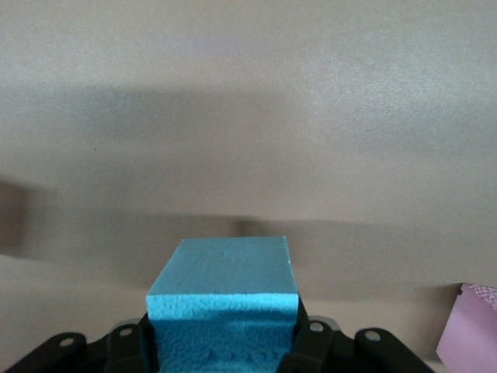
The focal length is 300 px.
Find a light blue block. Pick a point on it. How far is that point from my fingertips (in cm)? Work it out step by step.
Where the fingertips would meet: pixel (230, 297), depth ≈ 16.4 cm
Light blue block: pixel (223, 298), depth ≈ 11.2 cm
Forward = object depth − fingertip depth = 11.2 − 16.4 = -5.2 cm
Right of the fingertips ≈ 0.1 cm
Down from the fingertips ≈ -1.8 cm
Straight-line distance = √(forward² + right² + down²) = √((-5.2)² + 0.1² + (-1.8)²) = 5.5 cm
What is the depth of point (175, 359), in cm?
11.7
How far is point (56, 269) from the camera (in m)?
0.231
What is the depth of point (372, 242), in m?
0.211
